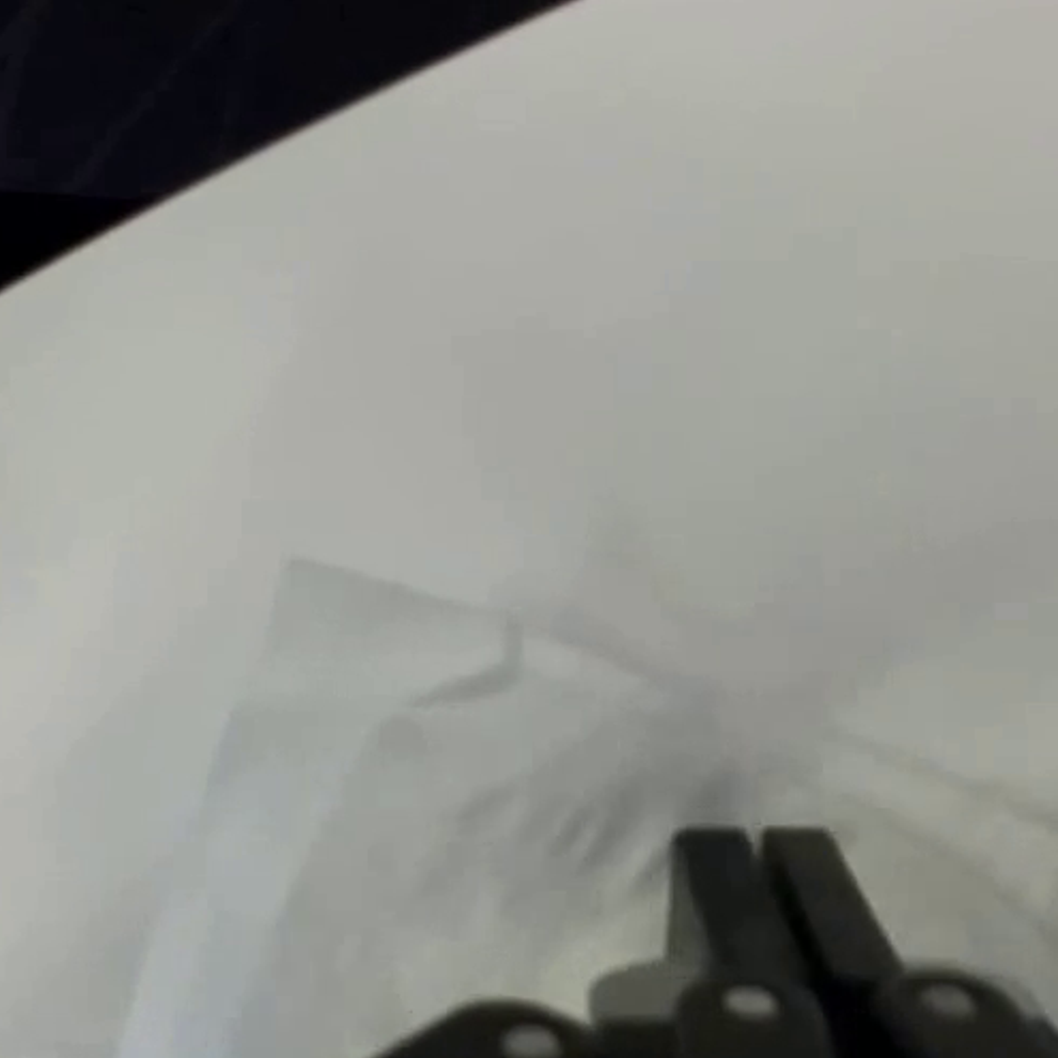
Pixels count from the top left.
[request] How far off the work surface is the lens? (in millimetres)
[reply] 181 millimeters.
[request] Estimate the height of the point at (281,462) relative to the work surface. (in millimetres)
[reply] 0 millimeters.
